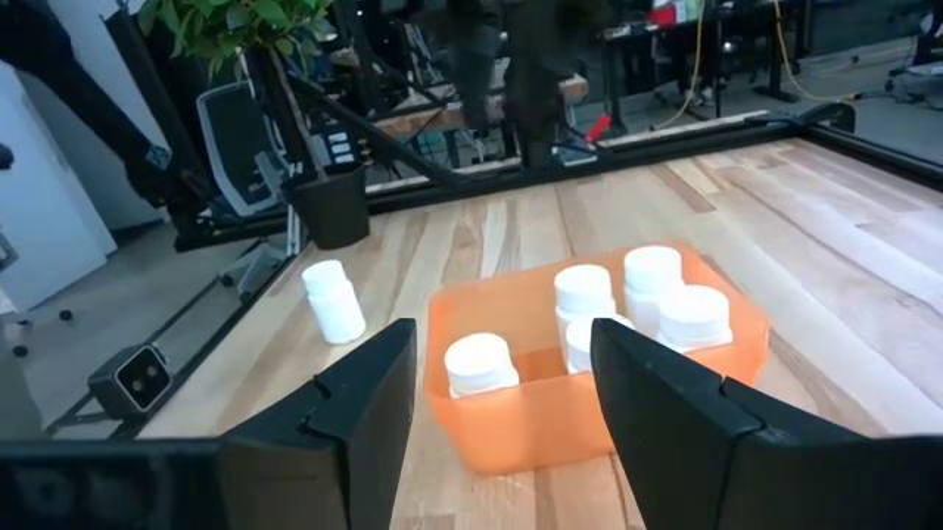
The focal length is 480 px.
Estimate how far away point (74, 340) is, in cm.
262.7
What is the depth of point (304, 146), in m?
0.684
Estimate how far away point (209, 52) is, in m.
0.545
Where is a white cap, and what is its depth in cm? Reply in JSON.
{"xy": [650, 262], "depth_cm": 27.7}
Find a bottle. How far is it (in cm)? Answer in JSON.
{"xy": [332, 296], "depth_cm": 42.8}
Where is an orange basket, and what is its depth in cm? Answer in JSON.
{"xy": [522, 427], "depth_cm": 25.5}
